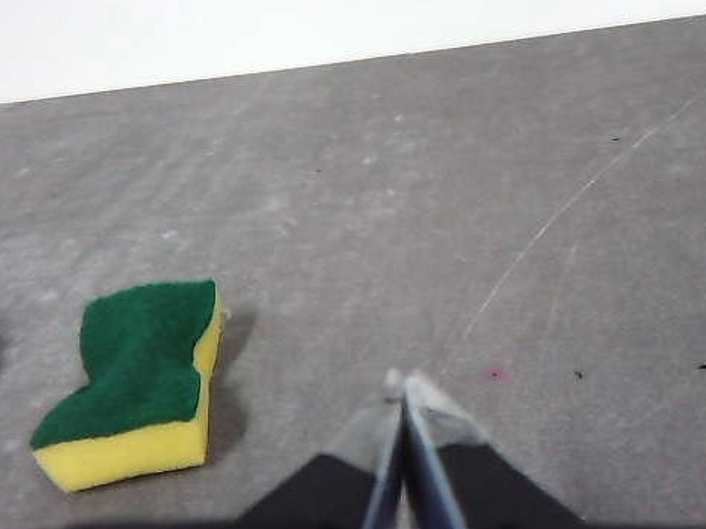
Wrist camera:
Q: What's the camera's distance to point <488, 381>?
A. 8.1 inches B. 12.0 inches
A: B
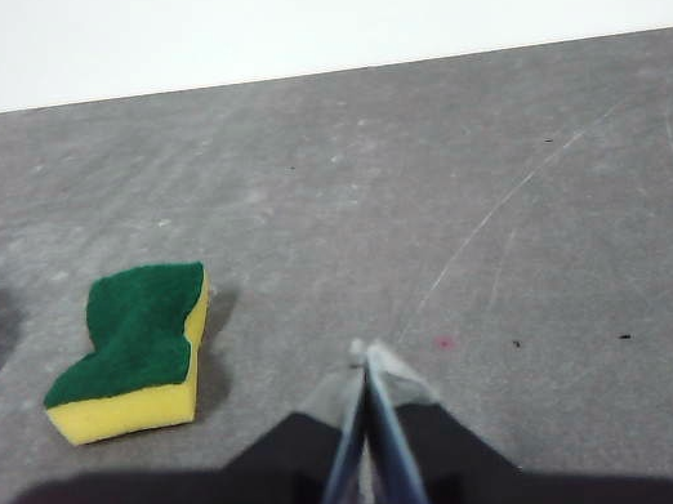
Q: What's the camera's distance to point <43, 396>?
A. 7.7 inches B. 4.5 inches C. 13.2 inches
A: C
